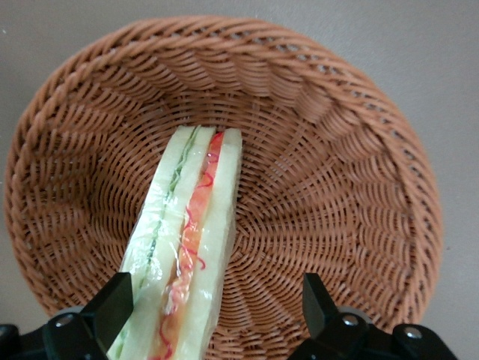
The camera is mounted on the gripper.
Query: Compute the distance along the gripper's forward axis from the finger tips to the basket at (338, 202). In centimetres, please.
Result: Approx. 5.7 centimeters
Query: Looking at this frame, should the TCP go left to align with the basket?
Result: No
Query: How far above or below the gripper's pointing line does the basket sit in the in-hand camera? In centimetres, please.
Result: 2.9 centimeters up
